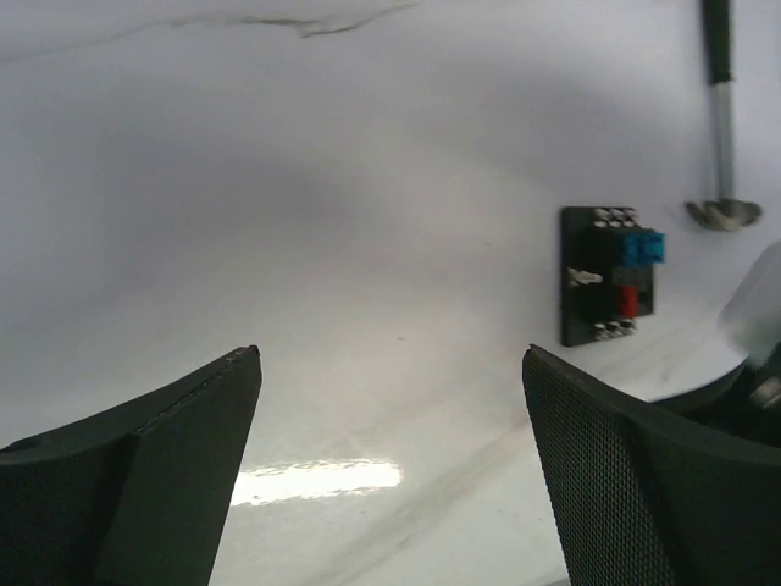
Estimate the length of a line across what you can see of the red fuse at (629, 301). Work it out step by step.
True span ~ 1.9 cm
Edge pixels: (629, 286), (629, 318)
Apparent span = 318 - 286 = 32 px
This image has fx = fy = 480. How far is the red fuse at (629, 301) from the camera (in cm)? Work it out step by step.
Distance = focal length * true span / apparent span = 480 * 1.9 / 32 = 28.5 cm
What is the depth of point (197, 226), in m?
0.181
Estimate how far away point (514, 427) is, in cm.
27.5
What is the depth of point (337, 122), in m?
0.208
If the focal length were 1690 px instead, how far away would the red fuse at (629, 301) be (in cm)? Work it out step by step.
Distance = focal length * true span / apparent span = 1690 * 1.9 / 32 = 100.3 cm
